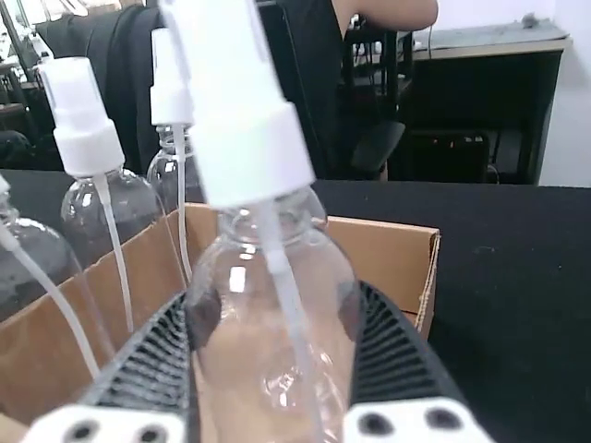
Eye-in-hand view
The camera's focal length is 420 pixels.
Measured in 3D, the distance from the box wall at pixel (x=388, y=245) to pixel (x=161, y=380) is 14.4 centimetres.
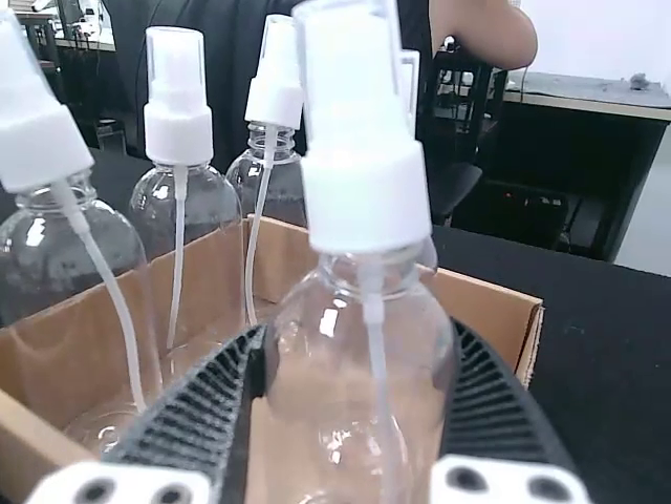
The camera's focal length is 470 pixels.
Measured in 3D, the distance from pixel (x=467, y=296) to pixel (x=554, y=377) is 5.3 centimetres.
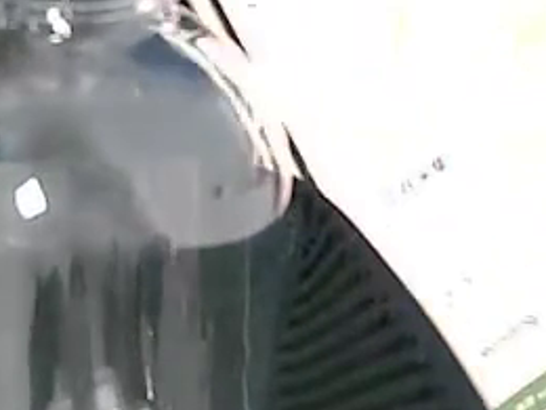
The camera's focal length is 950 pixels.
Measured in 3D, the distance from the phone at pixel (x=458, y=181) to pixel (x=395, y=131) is 1.8 centimetres.
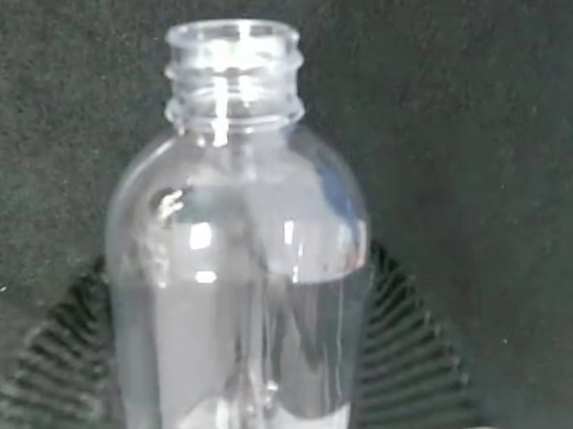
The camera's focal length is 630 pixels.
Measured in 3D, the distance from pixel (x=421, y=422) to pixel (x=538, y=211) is 13.1 centimetres.
